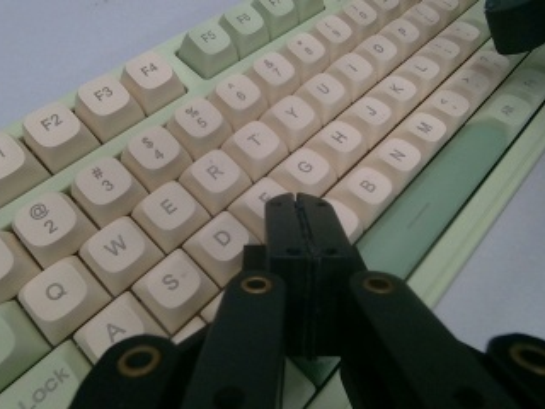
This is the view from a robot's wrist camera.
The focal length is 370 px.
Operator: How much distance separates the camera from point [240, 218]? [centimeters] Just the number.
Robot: 11.3
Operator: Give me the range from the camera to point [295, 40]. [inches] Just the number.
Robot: 5.9
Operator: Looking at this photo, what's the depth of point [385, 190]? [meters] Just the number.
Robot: 0.123
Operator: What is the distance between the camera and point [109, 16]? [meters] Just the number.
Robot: 0.205
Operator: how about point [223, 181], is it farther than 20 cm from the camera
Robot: no
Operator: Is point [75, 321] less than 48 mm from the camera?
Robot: no
